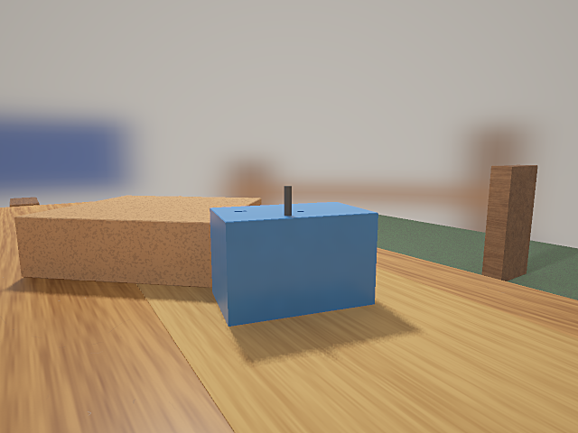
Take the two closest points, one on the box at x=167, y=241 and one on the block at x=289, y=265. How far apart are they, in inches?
Approximately 0.3 inches.

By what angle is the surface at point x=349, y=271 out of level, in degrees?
Approximately 90 degrees.

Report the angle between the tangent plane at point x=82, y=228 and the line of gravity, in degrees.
Approximately 0 degrees.

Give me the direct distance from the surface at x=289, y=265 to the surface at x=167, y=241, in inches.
Approximately 4.8 inches.

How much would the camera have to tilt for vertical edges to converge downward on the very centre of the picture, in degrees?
Approximately 81 degrees.

